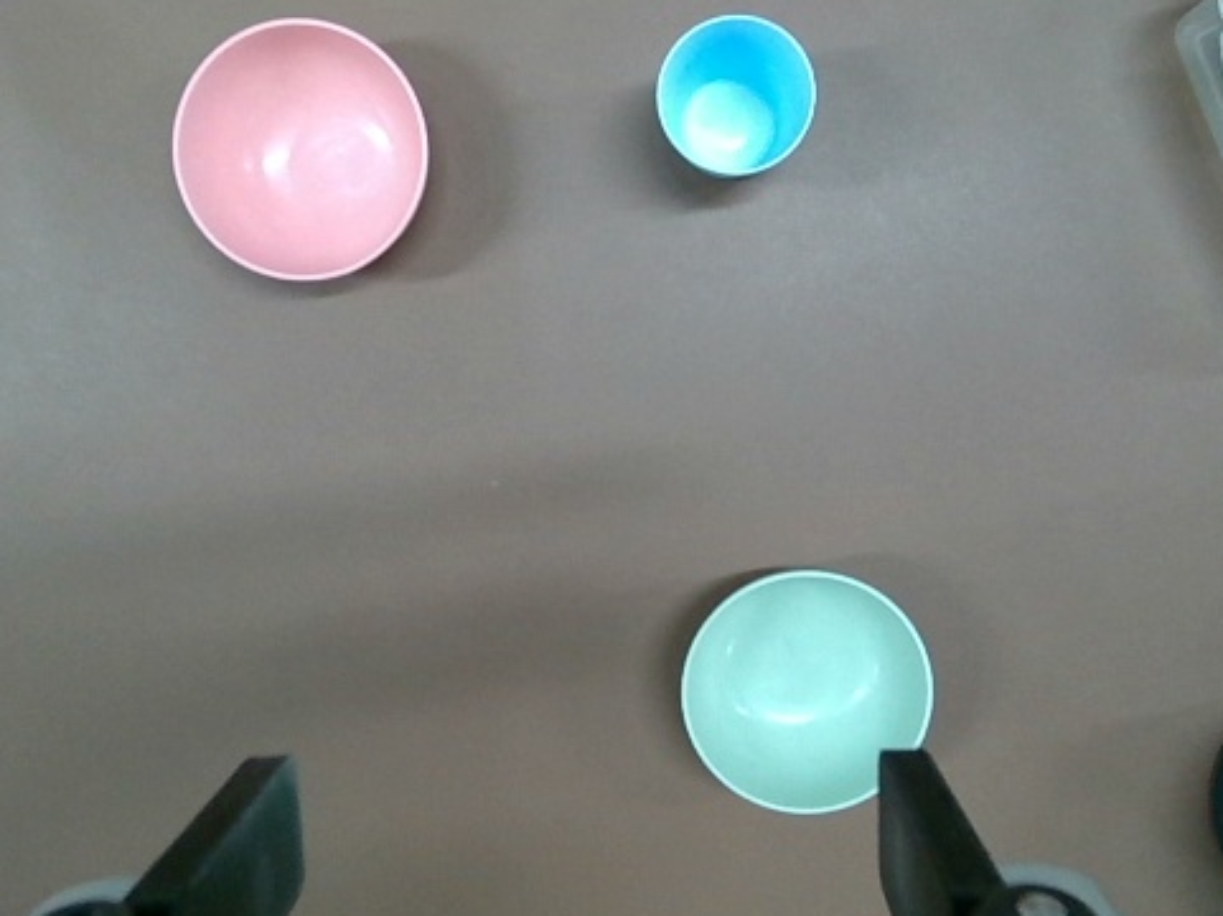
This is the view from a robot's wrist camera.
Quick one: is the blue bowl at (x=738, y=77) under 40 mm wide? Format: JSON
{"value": false}
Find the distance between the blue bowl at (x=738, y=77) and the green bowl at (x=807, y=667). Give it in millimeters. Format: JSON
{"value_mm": 338}
